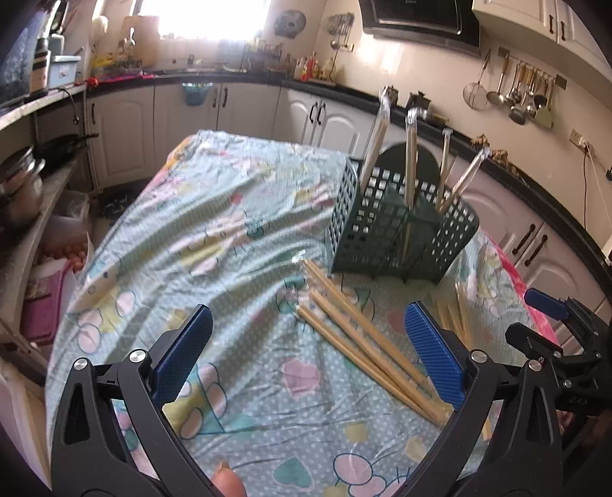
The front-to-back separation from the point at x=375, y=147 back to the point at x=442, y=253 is 9.8 centimetres.
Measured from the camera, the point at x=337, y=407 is 15.7 centimetres away.
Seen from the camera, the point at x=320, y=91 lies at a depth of 106.4 centimetres.
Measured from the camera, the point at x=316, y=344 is 20.2 centimetres away.
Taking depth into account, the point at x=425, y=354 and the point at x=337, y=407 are 11.5 centimetres apart.
